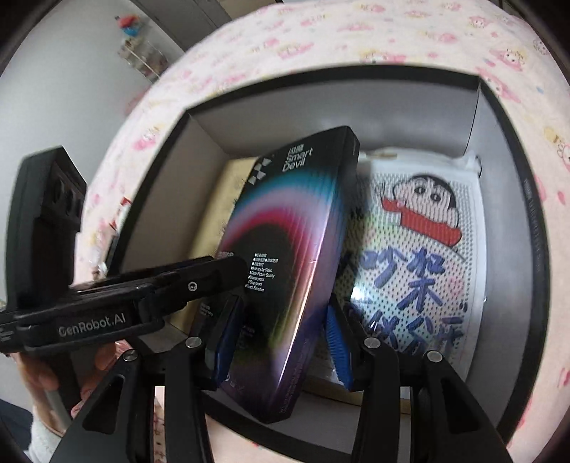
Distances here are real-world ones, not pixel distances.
Let me check the distance from the spot at 262,98 to the spot at 116,245.
19.4 centimeters
Determine whether the spot at 338,232 is located at a distance greater than 4.9 centimeters from the camera. True or false?
true
Camera-to-spot at 262,98 range?
17.3 centimeters
Work out how far the spot at 215,232 is from the spot at 338,232.
15.0 centimeters
How far off is the spot at 215,232 from whoever took this picture?
22.4 centimeters
In the actual world, the spot at 141,316 is how far from the spot at 229,119?
21.3 centimeters
Hey, which is nearer the camera, the spot at 141,316 or the spot at 116,245?
the spot at 141,316
Distance of the spot at 165,141 from the lens?
19.1 centimeters
